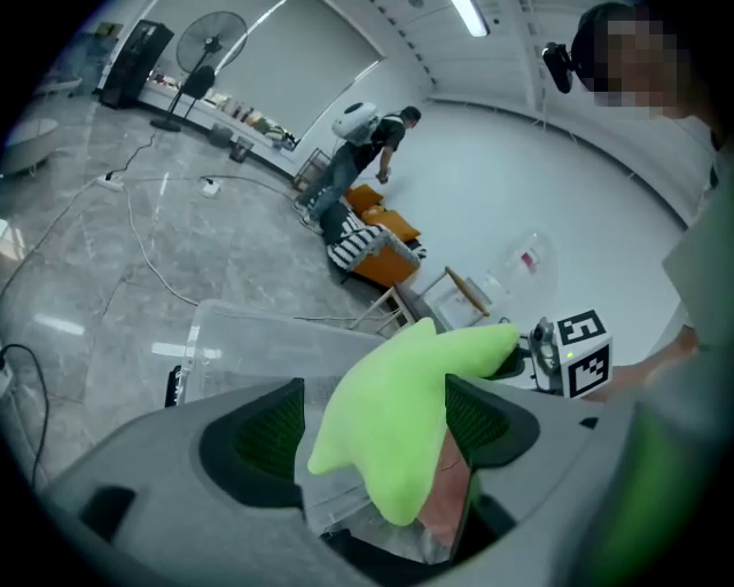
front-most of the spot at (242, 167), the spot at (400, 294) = the spot at (400, 294)
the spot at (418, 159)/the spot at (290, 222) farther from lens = the spot at (418, 159)
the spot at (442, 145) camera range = 5.6 feet
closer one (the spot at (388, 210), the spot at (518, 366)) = the spot at (518, 366)
